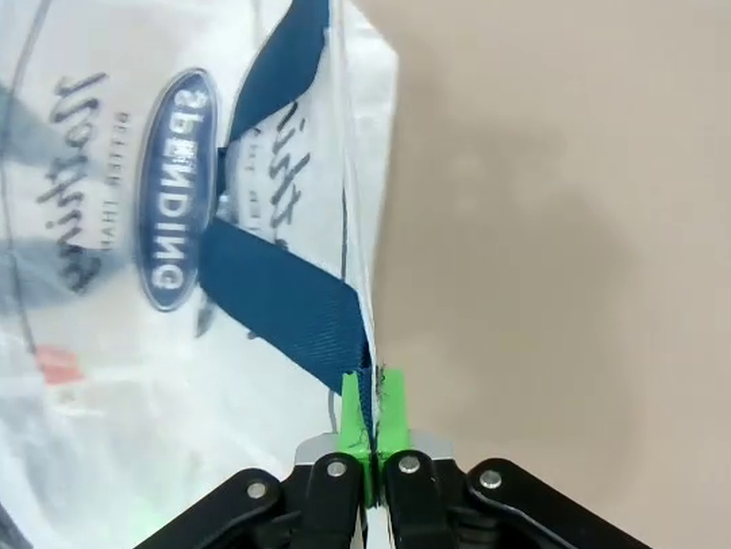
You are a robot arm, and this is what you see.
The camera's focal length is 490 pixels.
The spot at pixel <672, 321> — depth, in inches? 13.1 in
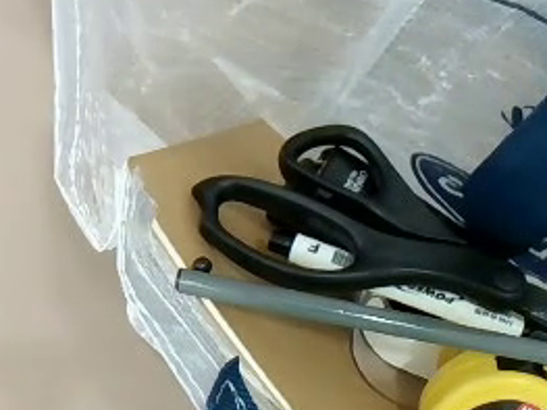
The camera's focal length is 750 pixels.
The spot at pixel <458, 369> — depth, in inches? 9.4 in
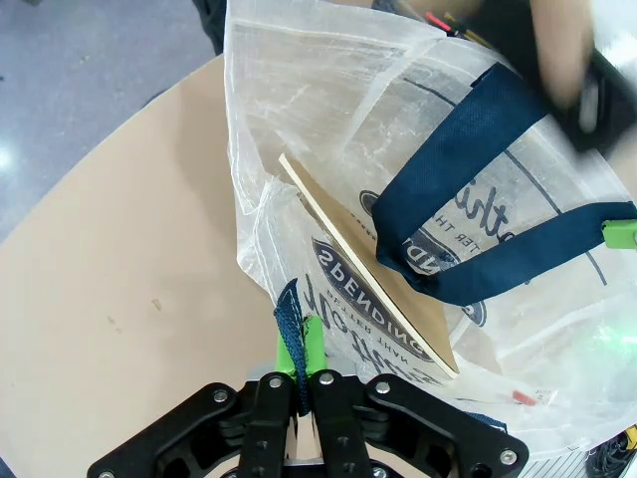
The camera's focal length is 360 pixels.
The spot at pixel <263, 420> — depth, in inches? 3.4 in
